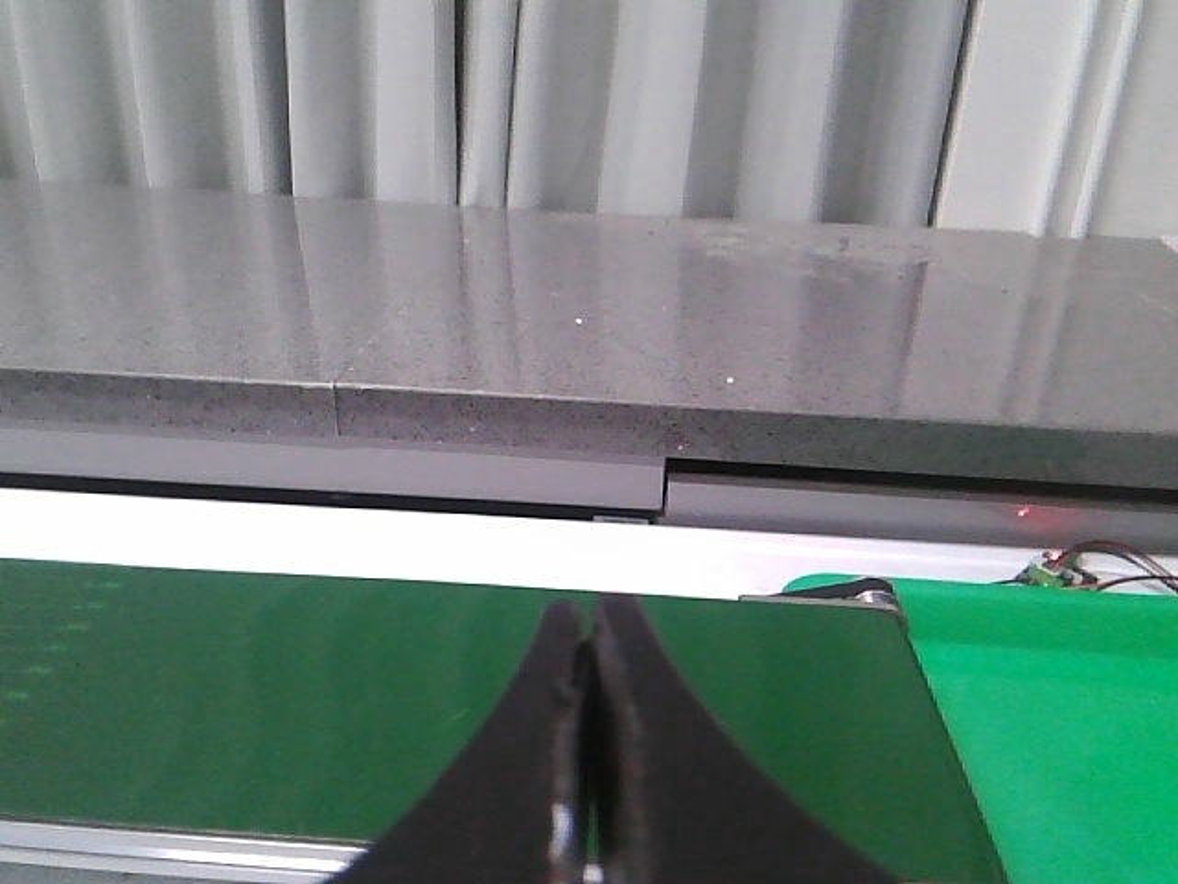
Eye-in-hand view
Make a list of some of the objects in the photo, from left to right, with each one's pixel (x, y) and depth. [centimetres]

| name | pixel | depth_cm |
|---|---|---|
| dark green board | [181, 700] | 36.2 |
| white curtain | [1016, 115] | 108.1 |
| dark green board | [1059, 708] | 47.2 |

